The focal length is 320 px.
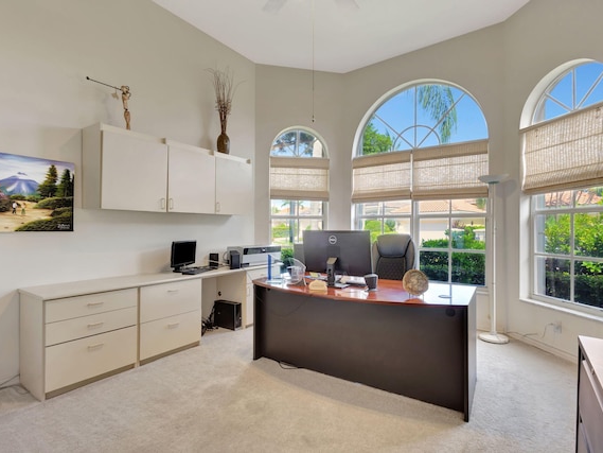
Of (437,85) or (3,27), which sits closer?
(3,27)

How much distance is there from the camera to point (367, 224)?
195 inches

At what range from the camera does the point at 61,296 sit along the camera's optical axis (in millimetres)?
2452

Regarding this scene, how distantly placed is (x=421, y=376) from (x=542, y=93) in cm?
332

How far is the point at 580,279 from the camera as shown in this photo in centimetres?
303

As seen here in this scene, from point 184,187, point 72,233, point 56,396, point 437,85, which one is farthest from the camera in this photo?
point 437,85

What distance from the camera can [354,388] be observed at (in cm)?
250

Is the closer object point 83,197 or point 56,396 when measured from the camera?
point 56,396

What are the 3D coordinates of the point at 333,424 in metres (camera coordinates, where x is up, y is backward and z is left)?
(-1.29, -2.06, -0.21)

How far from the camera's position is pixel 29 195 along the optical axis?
8.88ft

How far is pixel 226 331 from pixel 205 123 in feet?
8.68

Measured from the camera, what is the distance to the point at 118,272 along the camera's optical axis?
3300 millimetres

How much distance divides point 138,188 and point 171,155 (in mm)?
509

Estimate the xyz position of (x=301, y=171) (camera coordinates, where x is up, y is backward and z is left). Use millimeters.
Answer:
(858, -4942, -11)

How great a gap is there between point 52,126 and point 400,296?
324 cm

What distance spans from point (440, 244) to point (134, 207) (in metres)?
3.69

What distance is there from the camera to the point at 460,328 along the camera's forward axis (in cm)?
214

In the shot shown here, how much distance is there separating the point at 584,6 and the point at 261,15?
3.26m

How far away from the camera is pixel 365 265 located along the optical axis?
2.61 metres

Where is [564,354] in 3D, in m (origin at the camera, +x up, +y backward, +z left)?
(-1.25, -2.98, -2.57)

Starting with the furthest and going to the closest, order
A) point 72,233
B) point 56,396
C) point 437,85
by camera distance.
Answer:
point 437,85, point 72,233, point 56,396

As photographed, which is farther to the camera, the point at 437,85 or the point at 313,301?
the point at 437,85

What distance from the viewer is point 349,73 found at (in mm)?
5019
